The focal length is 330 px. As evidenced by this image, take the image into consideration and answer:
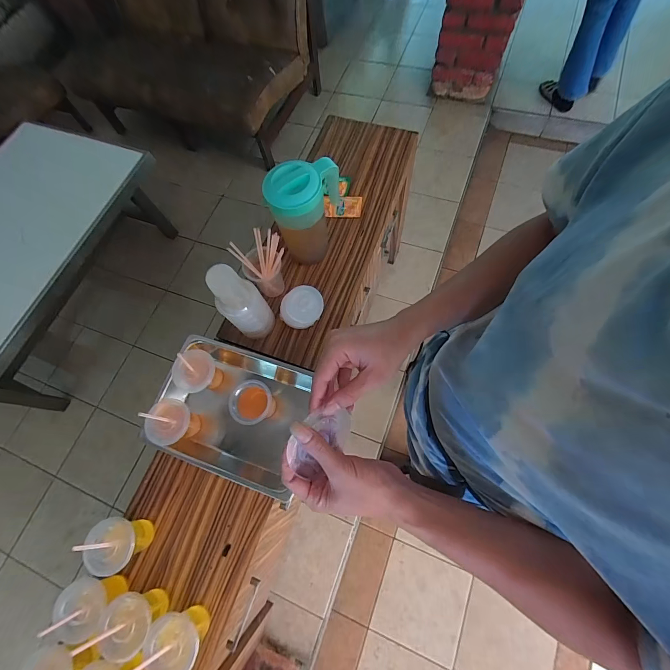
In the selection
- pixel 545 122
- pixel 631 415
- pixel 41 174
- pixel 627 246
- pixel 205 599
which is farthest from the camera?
pixel 545 122

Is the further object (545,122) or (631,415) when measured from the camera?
(545,122)

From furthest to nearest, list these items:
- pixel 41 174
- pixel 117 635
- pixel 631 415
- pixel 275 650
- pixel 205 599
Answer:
pixel 41 174 > pixel 275 650 > pixel 205 599 > pixel 117 635 > pixel 631 415

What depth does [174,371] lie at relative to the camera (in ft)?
2.286

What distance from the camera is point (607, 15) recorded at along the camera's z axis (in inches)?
52.45

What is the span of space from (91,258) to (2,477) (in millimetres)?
968

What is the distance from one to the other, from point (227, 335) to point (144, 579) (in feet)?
1.709

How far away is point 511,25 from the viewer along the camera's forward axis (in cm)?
144.1

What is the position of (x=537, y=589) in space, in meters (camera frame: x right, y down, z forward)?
(0.184, 0.231, 0.299)

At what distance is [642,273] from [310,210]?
0.572m

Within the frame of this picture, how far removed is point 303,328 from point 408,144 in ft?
2.126

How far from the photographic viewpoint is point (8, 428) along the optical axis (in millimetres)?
1373

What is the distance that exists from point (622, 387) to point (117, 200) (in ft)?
5.780

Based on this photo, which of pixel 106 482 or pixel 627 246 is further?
pixel 106 482

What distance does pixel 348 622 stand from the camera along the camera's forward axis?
1148 millimetres

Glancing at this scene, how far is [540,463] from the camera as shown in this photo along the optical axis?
0.249 meters

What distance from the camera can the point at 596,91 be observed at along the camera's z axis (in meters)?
1.641

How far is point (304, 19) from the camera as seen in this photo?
1.563 m

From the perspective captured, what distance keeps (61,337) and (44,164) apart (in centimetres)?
73.3

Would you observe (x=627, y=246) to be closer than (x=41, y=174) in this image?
Yes

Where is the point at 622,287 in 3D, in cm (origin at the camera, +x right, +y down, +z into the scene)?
(17.4, -2.9, 19.9)

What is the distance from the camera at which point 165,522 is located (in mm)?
693

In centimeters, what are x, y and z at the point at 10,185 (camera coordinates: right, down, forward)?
(-123.6, -57.0, 125.0)
